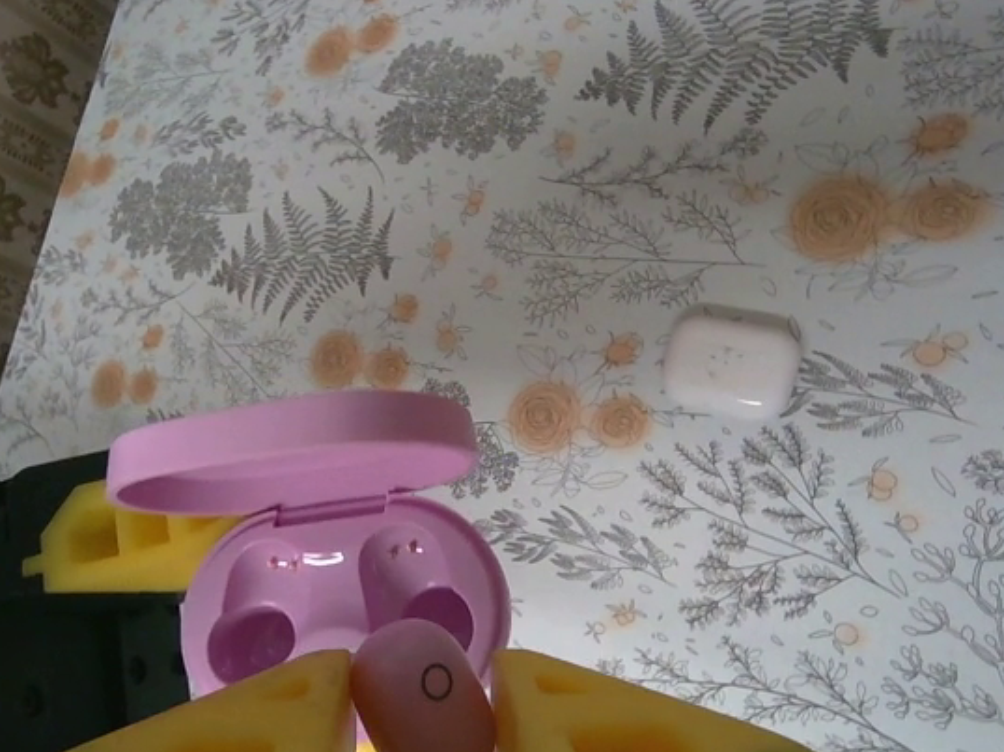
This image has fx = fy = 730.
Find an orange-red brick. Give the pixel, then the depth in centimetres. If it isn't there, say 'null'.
null
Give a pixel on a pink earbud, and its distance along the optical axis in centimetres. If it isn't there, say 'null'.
[424, 702], 9 cm
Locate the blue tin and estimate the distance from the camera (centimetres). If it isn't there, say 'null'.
null
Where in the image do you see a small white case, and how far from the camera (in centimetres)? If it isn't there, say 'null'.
[730, 361], 34 cm
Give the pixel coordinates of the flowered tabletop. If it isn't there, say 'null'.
[859, 575]
